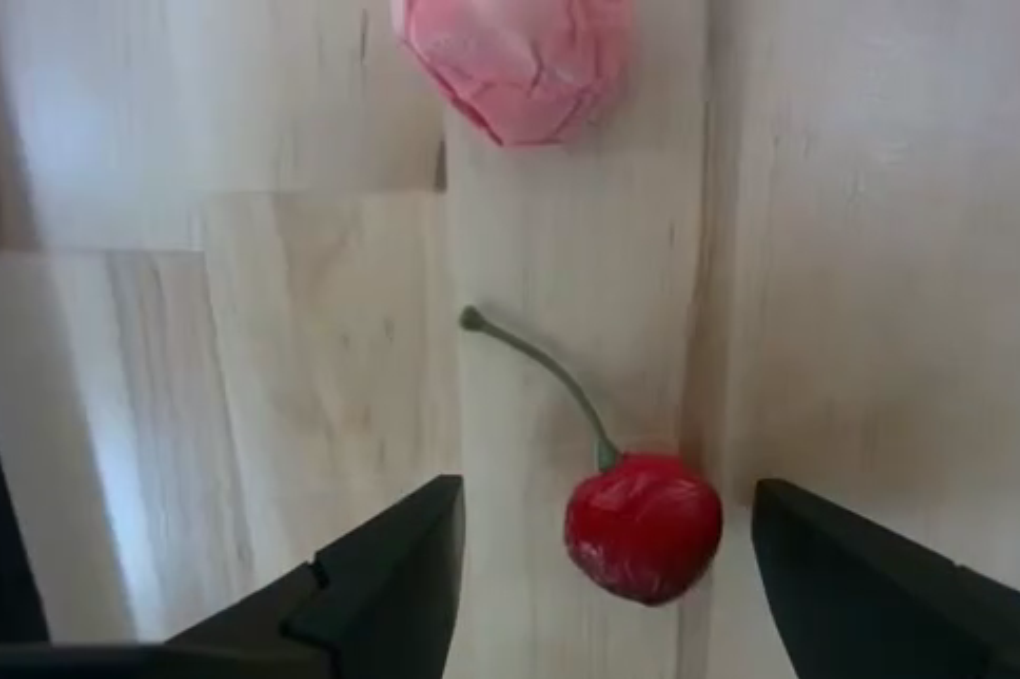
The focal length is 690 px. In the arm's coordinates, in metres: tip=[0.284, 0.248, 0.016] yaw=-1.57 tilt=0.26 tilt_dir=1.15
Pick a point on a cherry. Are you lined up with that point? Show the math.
Cherry: at (643, 526)
Where the gripper would land: (612, 505)
Offset right in the image ~ 0.005 m
Offset up in the image ~ 0.000 m
Image right, in the arm's axes = (cos(yaw), sin(yaw)) = (cos(-1.57), sin(-1.57)) = (0.001, -1.000)
Image up, in the arm's axes = (-sin(yaw), cos(yaw)) = (1.000, 0.001)
Move = offset right * image right + offset up * image up = 0.005 * (0.001, -1.000) + 0.000 * (1.000, 0.001) = (0.000, -0.005) m
Target = tip + move = (0.284, 0.248) + (0.000, -0.005) = (0.284, 0.243) m
Distance to move = sqrt(0.000**2 + (-0.005)**2) = 0.005 m
Lined up (within 0.02 m)? 0.005 < 0.02, so yes
